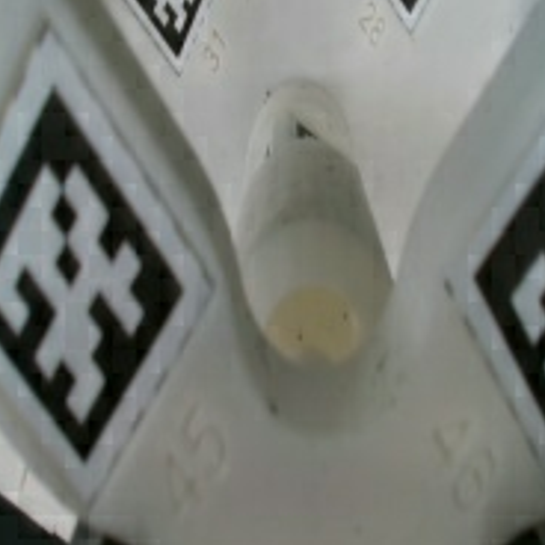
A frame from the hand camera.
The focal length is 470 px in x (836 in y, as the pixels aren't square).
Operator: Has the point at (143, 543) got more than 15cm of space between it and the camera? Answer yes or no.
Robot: no
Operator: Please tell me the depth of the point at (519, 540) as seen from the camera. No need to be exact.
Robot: Maybe 7cm.
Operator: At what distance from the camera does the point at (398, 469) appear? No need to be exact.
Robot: 7cm.
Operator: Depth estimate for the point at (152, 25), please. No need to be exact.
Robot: I'd estimate 18cm.
